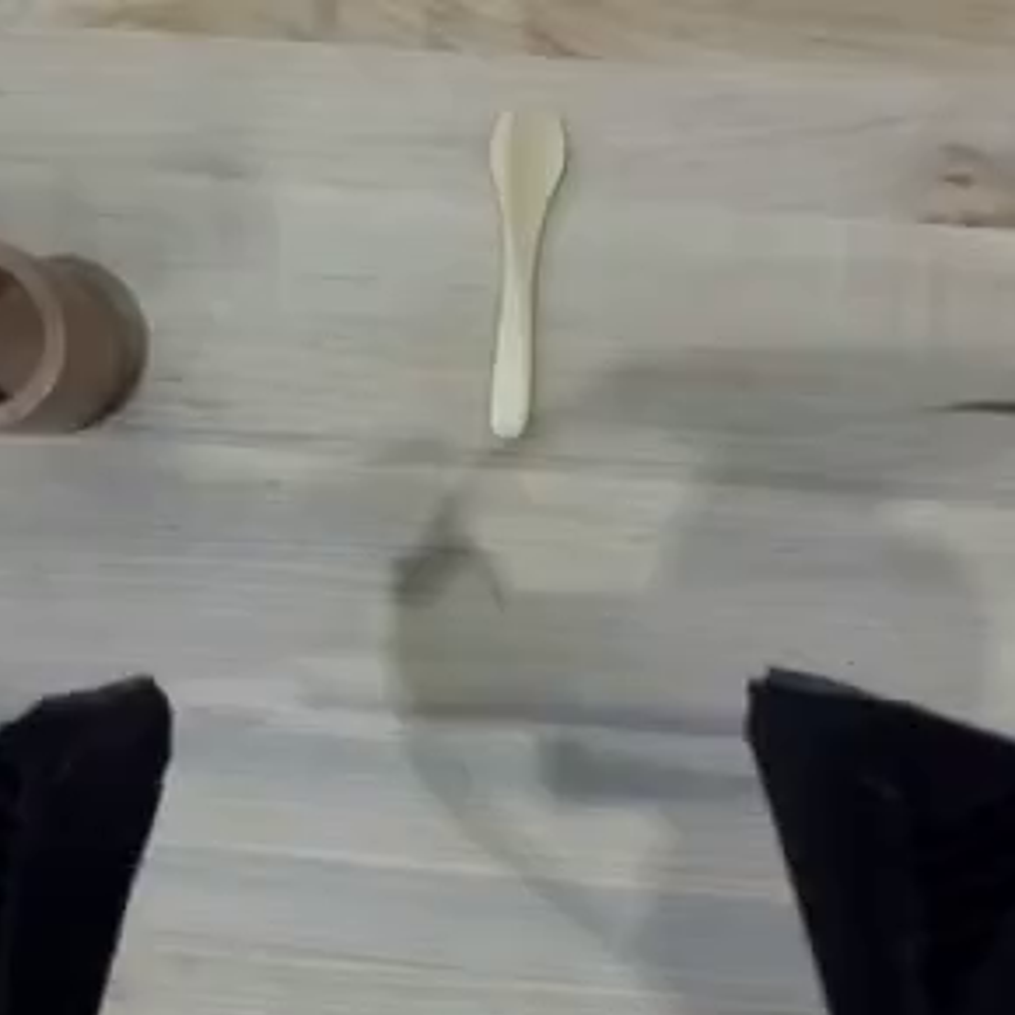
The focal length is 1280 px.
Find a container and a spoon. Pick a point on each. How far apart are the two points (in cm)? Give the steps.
Container: pixel (8, 341), depth ≈ 44.4 cm
Spoon: pixel (519, 260), depth ≈ 43.1 cm
Gap in the image plane ≈ 17.8 cm
Depth gap = 44.4 - 43.1 = 1.3 cm
Distance = sqrt(gap in the image plane^2 + depth gap^2) = sqrt(17.8^2 + 1.3^2) = 17.8 cm
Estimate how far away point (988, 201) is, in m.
0.423
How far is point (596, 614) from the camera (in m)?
0.447
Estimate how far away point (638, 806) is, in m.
0.454
